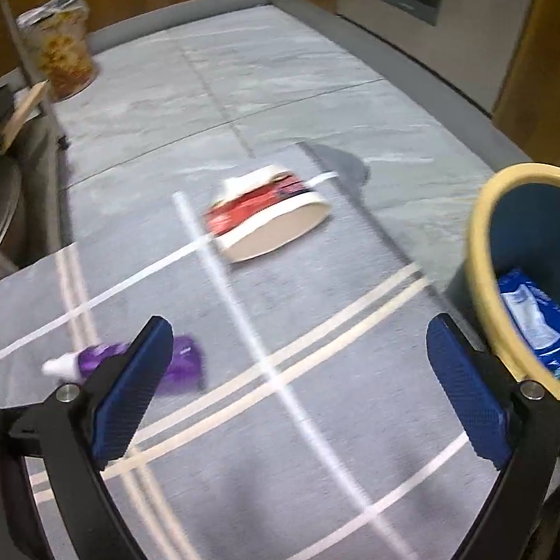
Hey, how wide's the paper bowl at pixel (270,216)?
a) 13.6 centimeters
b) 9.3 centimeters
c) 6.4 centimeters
b
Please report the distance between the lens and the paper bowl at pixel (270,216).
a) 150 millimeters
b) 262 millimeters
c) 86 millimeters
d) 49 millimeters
b
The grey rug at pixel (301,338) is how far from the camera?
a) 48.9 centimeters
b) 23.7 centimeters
b
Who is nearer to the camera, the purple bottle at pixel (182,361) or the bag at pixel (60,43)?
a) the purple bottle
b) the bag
a
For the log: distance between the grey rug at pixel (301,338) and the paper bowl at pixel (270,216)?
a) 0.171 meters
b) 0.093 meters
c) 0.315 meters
b
